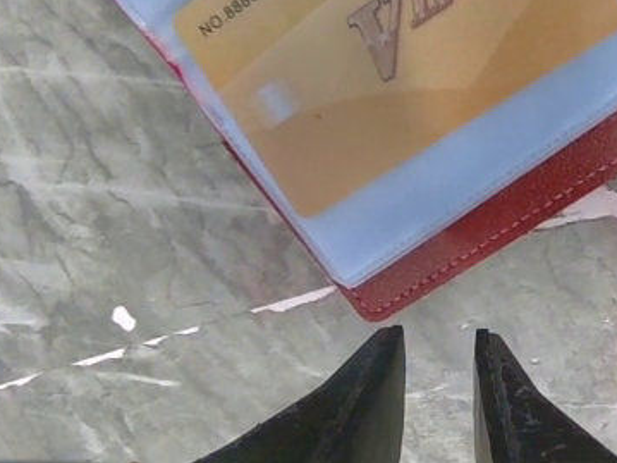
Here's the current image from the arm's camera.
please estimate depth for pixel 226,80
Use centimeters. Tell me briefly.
15.8 cm or so.
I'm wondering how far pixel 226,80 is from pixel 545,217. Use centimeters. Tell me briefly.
Best guess: 7.5 cm.
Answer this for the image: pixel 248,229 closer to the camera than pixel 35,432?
yep
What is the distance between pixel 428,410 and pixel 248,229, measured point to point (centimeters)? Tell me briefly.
~6.6 cm
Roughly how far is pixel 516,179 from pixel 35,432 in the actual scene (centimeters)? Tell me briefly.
Just about 16.7 cm.
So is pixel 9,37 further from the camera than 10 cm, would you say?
yep
